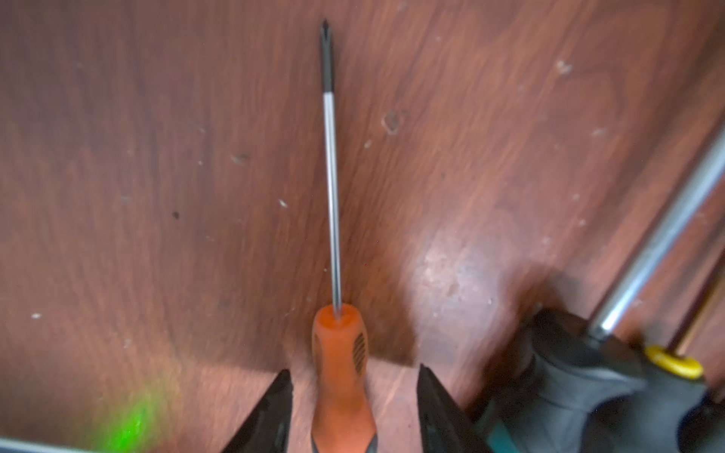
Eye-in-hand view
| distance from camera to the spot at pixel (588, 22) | 2.4 inches |
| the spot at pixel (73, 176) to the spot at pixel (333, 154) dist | 2.9 inches |
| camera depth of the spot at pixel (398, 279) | 3.4 inches |
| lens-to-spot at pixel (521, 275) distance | 3.4 inches |
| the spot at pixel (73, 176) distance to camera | 2.8 inches |
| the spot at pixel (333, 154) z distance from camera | 2.7 inches |
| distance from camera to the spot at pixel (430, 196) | 3.0 inches |
